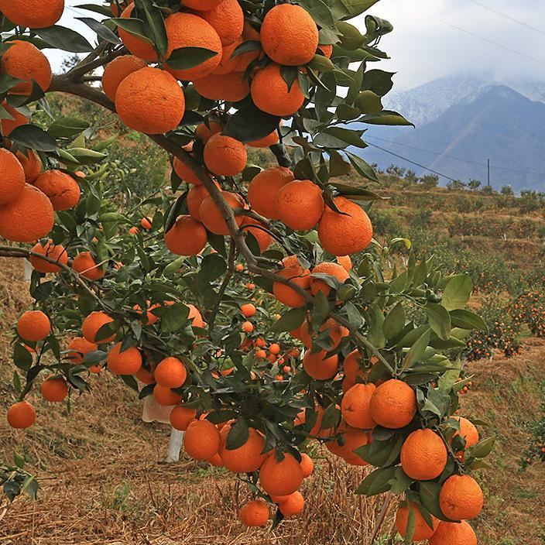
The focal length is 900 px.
closer one? the spot at pixel <268, 39> / the spot at pixel <348, 212>

The spot at pixel <268, 39>

closer one? the spot at pixel <243, 107> / the orange fruit near <149, 101>

The orange fruit near <149, 101>

How far is the orange fruit near <149, 101> from the spot at pixel <348, 212> in cm?

37.3 cm

What depth would a depth sensor at the camera report for the spot at pixel <223, 4> in cm?

99.5 cm

I'm wondering how far the spot at pixel <223, 4> is from the spot at pixel <243, 107>. Use cm.

19.6 cm

